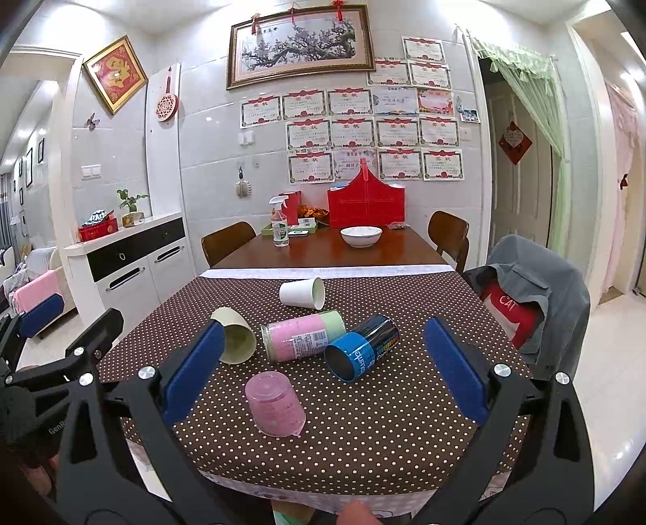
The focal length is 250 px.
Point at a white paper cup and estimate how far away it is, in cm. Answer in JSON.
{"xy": [306, 294], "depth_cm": 52.7}
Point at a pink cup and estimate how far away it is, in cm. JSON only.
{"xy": [277, 409], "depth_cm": 23.3}
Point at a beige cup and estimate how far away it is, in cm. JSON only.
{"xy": [241, 339], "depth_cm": 41.0}
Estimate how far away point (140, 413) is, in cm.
4.4
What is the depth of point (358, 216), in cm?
133.0
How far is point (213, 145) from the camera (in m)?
1.480
